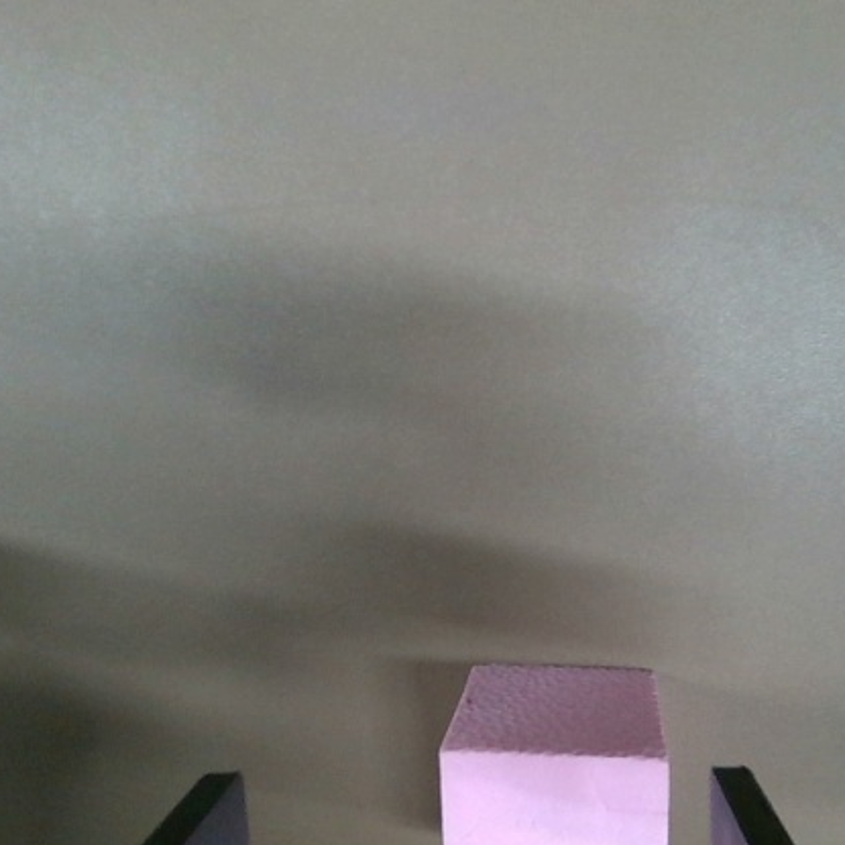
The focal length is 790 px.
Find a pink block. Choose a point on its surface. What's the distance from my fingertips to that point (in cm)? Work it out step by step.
Where the fingertips would meet: pixel (480, 778), depth ~ 16.4 cm
Pink block: pixel (554, 833), depth ~ 20.6 cm
Forward = object depth - fingertip depth = 20.6 - 16.4 = 4.2 cm
Right of the fingertips ~ 1.7 cm
Down from the fingertips ~ 3.0 cm
Distance = sqrt(forward**2 + right**2 + down**2) = sqrt(4.2**2 + 1.7**2 + 3.0**2) = 5.4 cm
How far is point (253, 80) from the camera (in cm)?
22.9
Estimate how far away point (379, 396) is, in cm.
24.5
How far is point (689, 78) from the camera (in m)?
0.221
